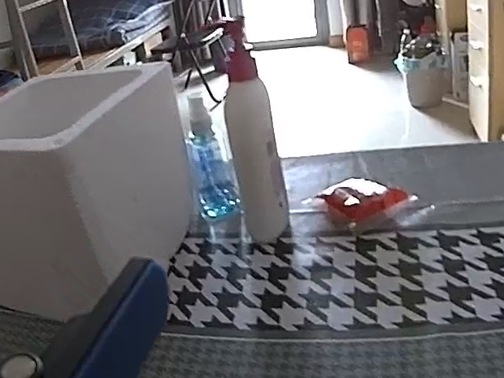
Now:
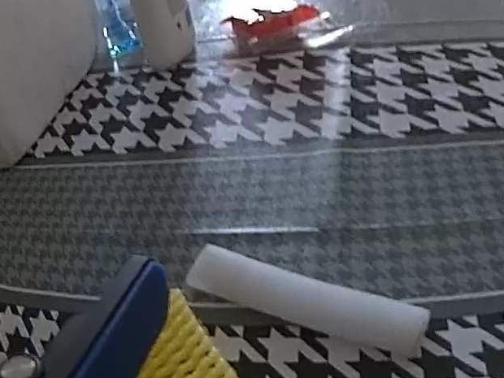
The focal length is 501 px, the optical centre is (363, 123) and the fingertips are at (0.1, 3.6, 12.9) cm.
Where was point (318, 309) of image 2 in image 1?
out of view
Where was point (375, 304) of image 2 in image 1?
out of view
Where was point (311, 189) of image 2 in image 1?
[428, 370]
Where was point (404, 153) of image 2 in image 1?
[499, 335]
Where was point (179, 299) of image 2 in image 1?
out of view
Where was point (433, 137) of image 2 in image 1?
out of view
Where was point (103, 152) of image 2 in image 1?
[225, 326]
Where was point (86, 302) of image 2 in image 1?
out of view
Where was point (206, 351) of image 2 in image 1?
out of view
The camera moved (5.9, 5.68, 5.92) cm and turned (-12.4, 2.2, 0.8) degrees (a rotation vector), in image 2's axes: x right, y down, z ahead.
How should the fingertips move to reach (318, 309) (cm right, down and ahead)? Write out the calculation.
Match in image 1: out of view, so can't triangulate
Depth by eye ≈ 19.0 cm
Right of the camera ≈ -1.8 cm
Down from the camera ≈ 7.4 cm
Offset = (right, down, depth) - fingertips = (-1.8, 7.4, 19.0) - (0.1, 3.6, 12.9) = (-1.9, 3.8, 6.1) cm
If I closed now, would that point be between the fingertips? no
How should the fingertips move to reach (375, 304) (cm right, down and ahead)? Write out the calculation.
Match in image 1: out of view, so can't triangulate
Depth by eye ≈ 18.8 cm
Right of the camera ≈ 0.5 cm
Down from the camera ≈ 7.1 cm
Offset = (right, down, depth) - fingertips = (0.5, 7.1, 18.8) - (0.1, 3.6, 12.9) = (0.4, 3.5, 5.9) cm
If I closed now, would that point be between the fingertips? no
